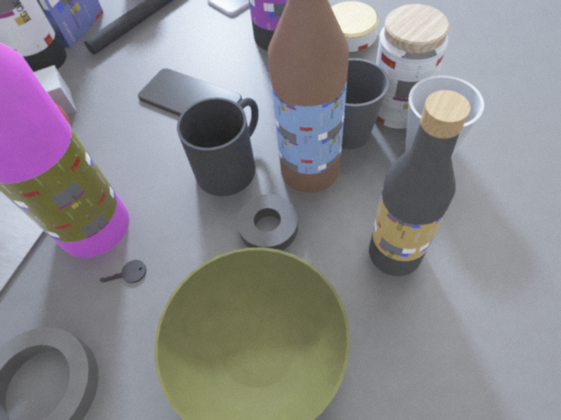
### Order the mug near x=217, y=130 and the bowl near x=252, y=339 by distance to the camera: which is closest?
the bowl

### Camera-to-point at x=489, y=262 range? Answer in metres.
0.490 meters

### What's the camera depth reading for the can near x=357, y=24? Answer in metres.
0.663 meters

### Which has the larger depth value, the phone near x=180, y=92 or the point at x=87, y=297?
the phone near x=180, y=92

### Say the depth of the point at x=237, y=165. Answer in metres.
0.519 meters

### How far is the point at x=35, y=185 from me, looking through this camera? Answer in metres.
0.403 meters

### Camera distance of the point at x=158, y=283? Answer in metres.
0.502 meters

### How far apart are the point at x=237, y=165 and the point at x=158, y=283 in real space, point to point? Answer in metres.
0.162 meters

